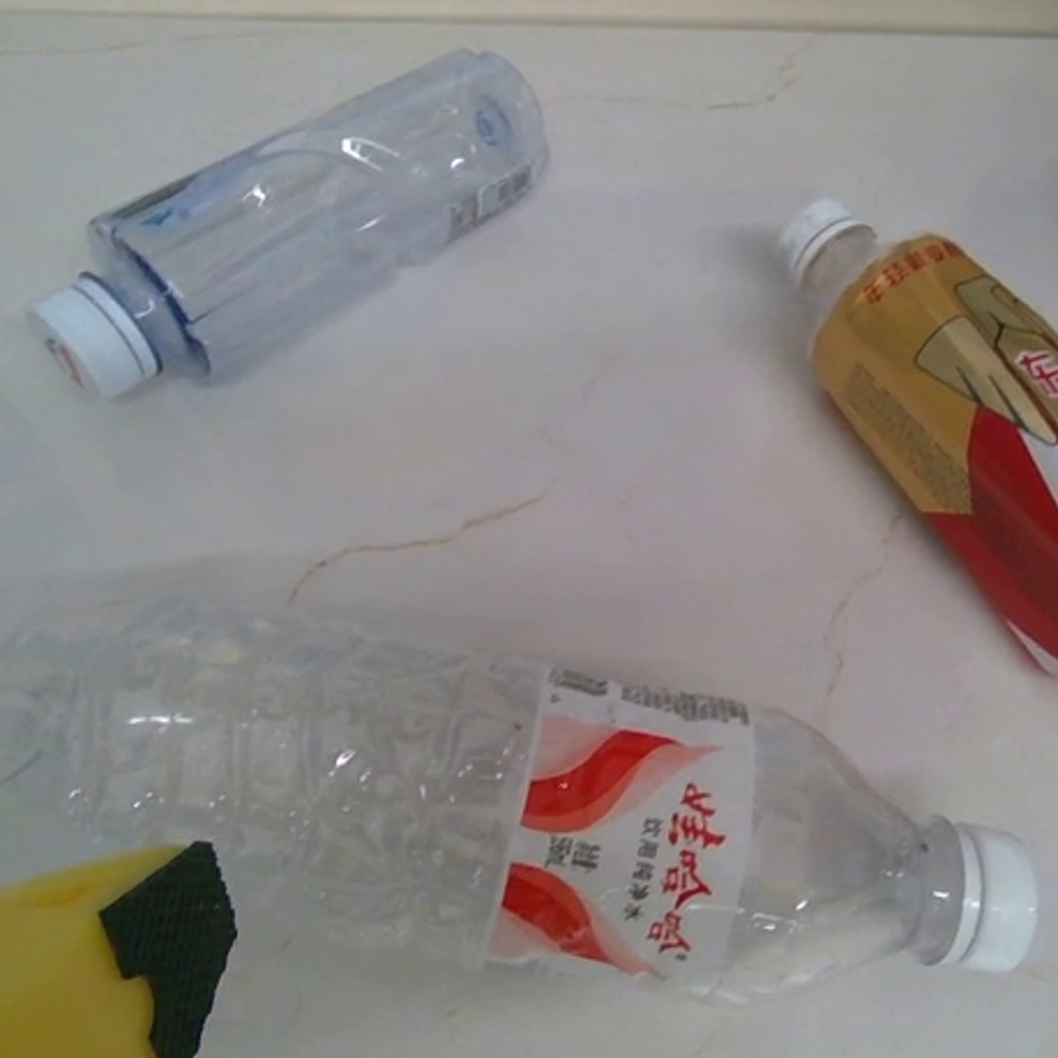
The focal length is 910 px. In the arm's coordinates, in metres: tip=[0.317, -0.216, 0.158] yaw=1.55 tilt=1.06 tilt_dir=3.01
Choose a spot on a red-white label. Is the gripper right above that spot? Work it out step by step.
Red-white label: at (630, 854)
Where the gripper would land: (555, 1046)
Gap right in the image ≈ 0.008 m
Gap up in the image ≈ 0.026 m
Image right, in the arm's axes = (cos(yaw), sin(yaw)) = (cos(1.55), sin(1.55)) = (0.021, 1.000)
Image up, in the arm's axes = (-sin(yaw), cos(yaw)) = (-1.000, 0.021)
Move = gap right * image right + gap up * image up = 0.008 * (0.021, 1.000) + 0.026 * (-1.000, 0.021) = (-0.026, 0.009) m
Goal = tip + move = (0.317, -0.216) + (-0.026, 0.009) = (0.291, -0.207) m
Distance to move = sqrt((-0.026)^2 + 0.009^2) = 0.028 m
Lined up (within 0.02 m)? 0.028 >= 0.02, so no
